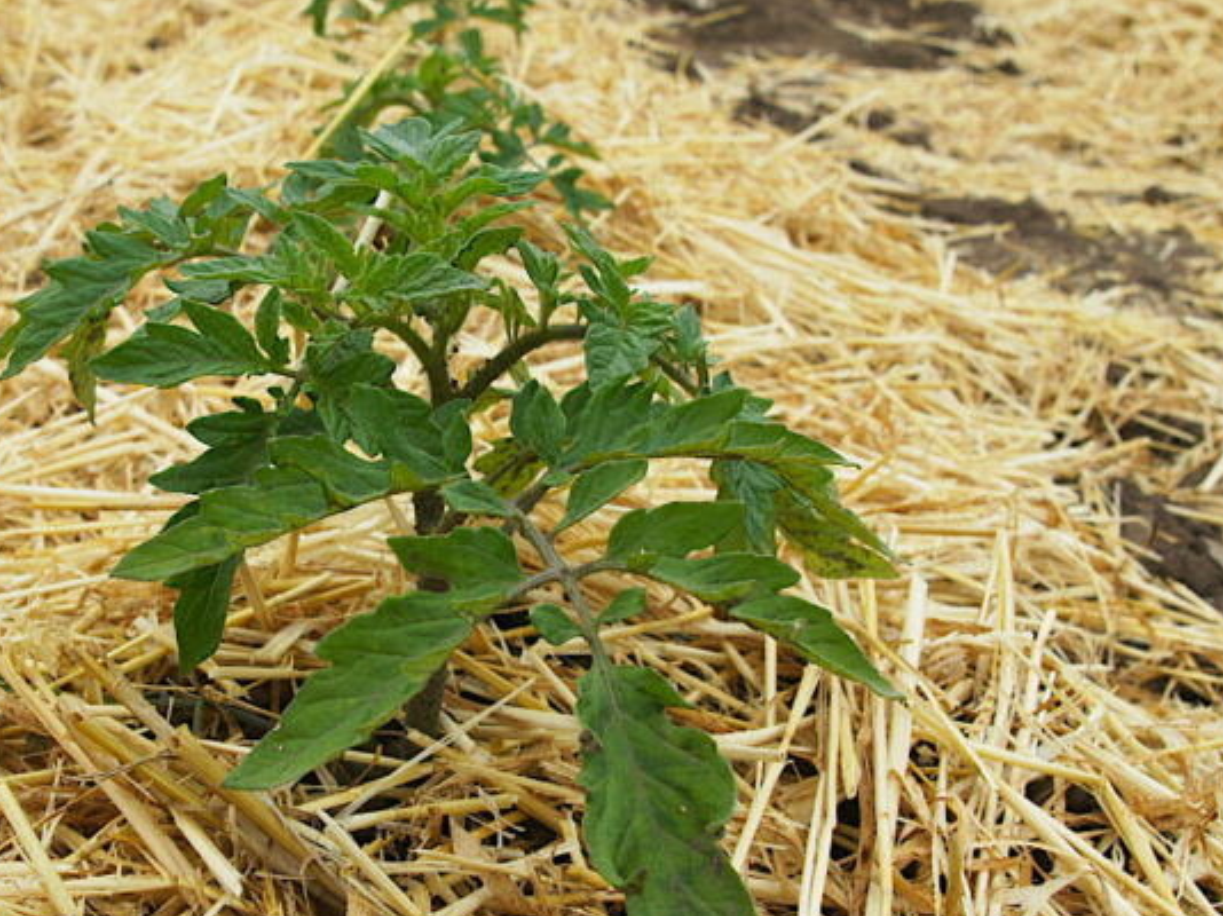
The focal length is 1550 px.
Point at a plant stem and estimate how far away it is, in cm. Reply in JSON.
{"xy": [427, 585], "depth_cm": 49.8}
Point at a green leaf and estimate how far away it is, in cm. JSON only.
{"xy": [674, 850], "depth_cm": 36.9}
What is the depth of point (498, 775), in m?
0.481
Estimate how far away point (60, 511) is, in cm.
60.1
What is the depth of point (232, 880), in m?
0.446
